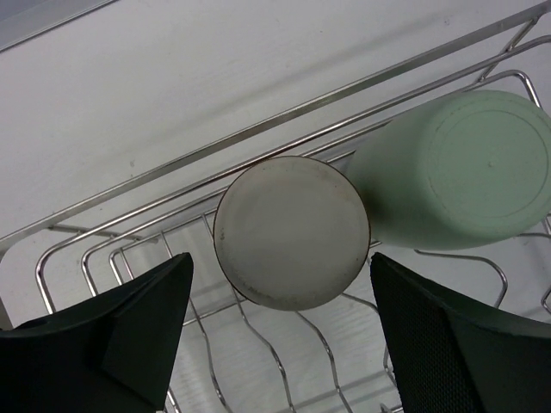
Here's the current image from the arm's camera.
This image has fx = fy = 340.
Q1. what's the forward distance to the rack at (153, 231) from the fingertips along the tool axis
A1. Approx. 2.7 in

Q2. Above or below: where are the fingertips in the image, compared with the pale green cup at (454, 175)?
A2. Below

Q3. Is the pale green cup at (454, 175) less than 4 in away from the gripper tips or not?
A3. Yes

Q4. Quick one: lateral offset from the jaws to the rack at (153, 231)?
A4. Left: 3.7 in

